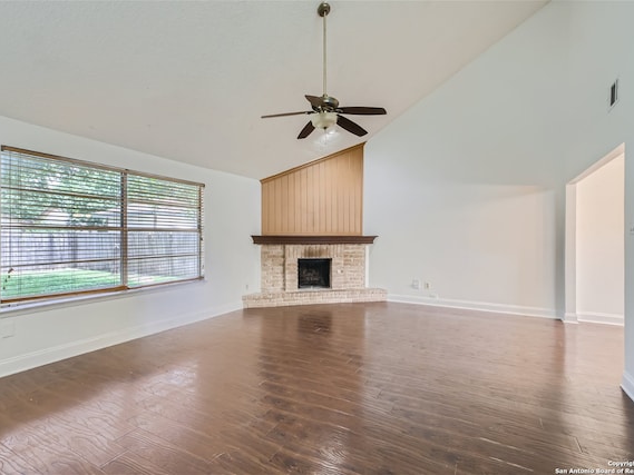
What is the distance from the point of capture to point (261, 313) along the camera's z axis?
5.04 m

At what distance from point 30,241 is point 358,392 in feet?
10.7

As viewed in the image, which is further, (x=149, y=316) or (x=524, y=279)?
(x=524, y=279)

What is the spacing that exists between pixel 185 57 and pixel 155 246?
94.7 inches

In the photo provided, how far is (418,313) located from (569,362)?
82.0 inches

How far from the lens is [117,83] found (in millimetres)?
2571

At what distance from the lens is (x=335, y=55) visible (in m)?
3.22

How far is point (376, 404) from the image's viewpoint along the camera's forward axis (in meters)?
2.32

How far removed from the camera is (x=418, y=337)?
3.92m

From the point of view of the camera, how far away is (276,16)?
8.36ft

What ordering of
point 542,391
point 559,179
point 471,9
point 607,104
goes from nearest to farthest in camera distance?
point 542,391 < point 607,104 < point 471,9 < point 559,179

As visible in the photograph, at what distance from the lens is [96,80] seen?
8.09ft

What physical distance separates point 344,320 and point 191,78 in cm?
361

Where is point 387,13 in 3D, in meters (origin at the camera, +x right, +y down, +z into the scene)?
(0.67, -2.18, 3.07)

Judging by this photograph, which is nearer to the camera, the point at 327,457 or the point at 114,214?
the point at 327,457

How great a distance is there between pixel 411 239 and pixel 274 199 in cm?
265

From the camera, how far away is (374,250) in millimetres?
6143

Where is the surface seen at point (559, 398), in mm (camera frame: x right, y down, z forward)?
(1846, 1235, 2482)

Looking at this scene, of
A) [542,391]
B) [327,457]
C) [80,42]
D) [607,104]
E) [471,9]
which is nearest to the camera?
[327,457]

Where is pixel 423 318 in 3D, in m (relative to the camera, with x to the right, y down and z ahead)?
(1.60, 1.23, 4.79)

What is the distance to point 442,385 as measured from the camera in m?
2.66

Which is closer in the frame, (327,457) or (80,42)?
(327,457)

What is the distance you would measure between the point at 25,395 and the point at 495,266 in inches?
233
